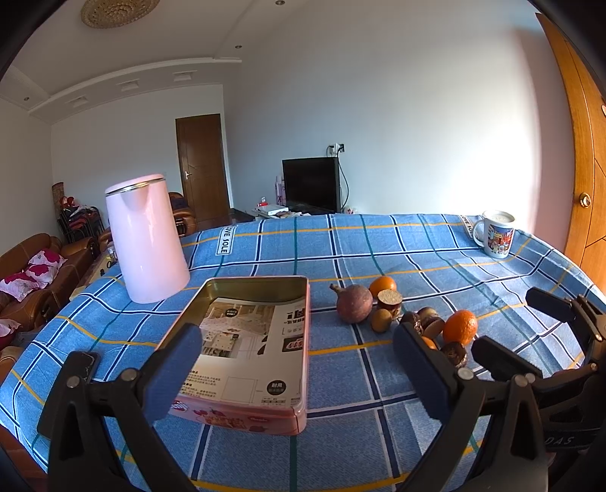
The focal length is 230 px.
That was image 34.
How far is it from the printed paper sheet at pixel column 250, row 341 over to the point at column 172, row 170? 4.324 m
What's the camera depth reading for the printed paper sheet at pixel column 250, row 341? 0.265 m
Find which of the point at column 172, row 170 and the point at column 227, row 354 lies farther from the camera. the point at column 172, row 170
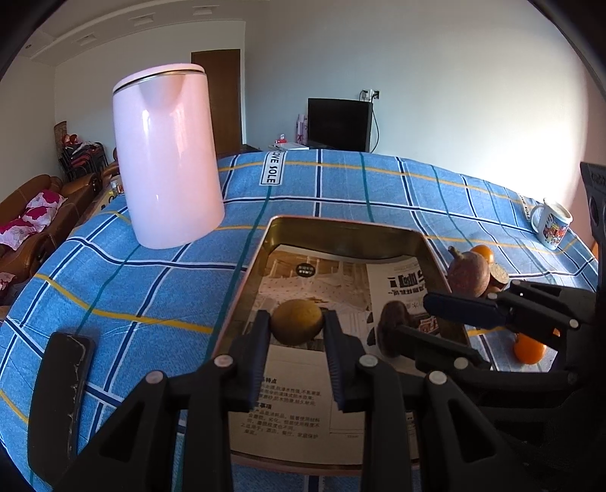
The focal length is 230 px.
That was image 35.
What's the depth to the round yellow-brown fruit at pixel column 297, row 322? 0.107 m
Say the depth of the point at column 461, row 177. 0.373 m
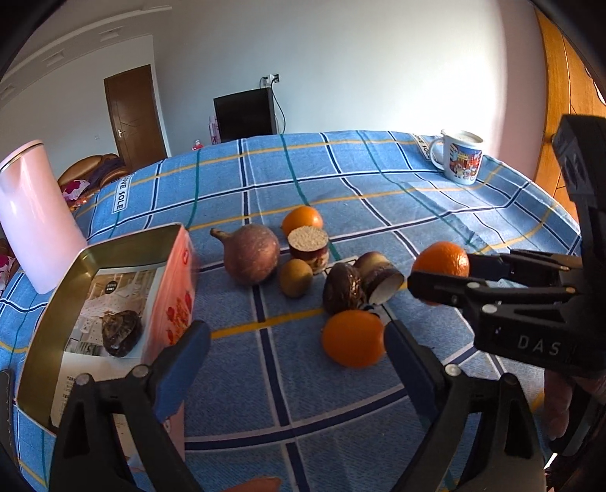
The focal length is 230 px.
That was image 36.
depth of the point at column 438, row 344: 0.134 m
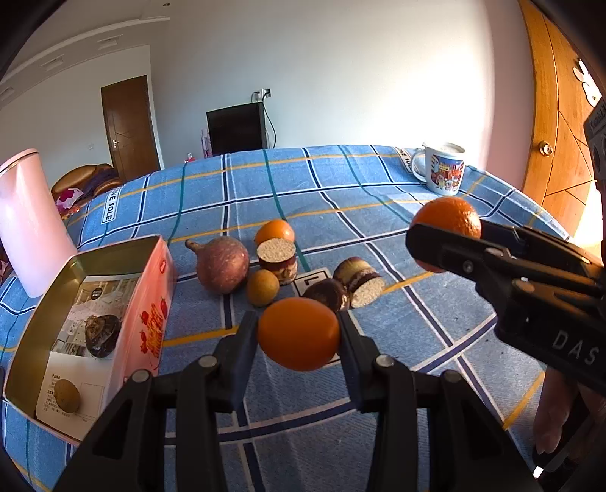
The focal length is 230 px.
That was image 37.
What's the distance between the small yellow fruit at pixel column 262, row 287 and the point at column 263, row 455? 0.122 m
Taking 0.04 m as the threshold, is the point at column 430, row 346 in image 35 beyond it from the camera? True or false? true
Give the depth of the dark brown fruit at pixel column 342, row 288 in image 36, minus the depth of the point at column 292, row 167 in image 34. -1.916 m
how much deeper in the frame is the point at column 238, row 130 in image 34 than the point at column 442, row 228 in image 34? 2.861 m
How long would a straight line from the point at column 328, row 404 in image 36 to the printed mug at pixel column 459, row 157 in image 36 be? 0.450 m
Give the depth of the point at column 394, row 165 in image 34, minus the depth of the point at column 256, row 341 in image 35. 1.287 m
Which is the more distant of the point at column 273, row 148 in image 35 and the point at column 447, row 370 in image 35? the point at column 273, row 148 in image 35
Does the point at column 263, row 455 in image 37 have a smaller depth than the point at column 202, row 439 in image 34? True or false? true
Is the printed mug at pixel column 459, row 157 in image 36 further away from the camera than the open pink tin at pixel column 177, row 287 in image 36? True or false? true
